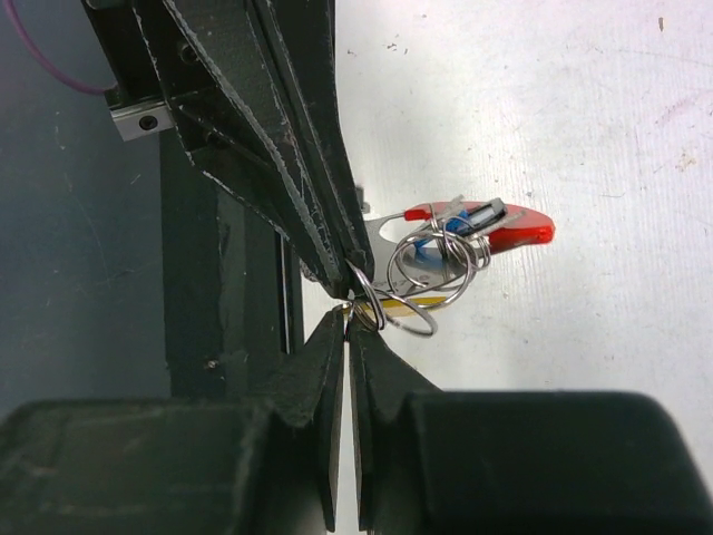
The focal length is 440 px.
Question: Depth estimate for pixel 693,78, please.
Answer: 14.6 in

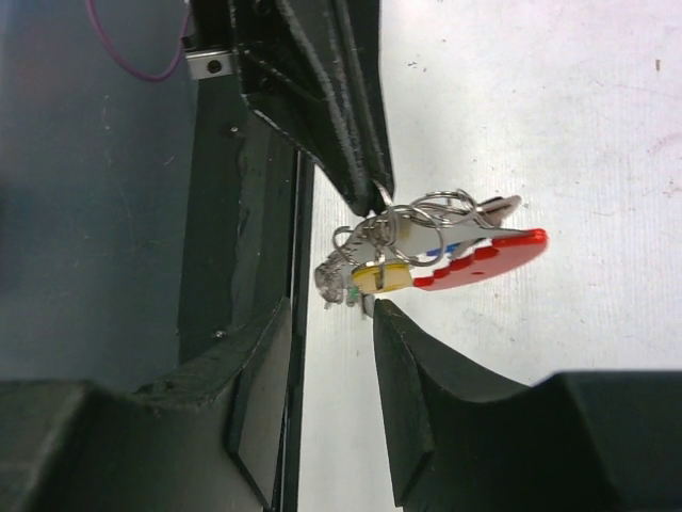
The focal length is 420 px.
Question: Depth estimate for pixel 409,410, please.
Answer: 3.1 in

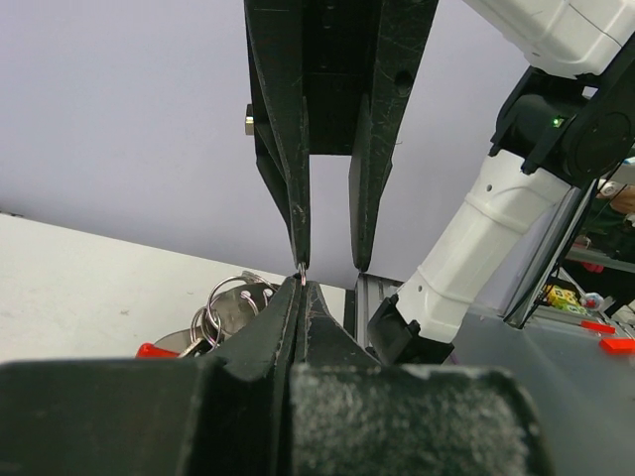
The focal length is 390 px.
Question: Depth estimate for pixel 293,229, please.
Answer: 6.6 in

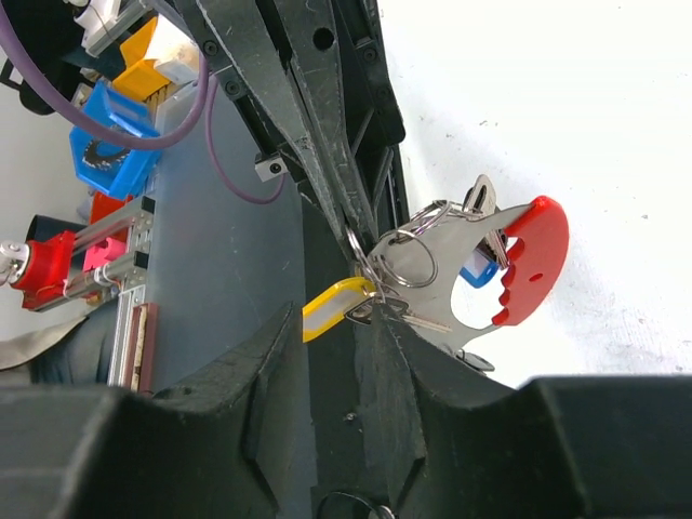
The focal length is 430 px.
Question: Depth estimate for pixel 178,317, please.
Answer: 27.8 in

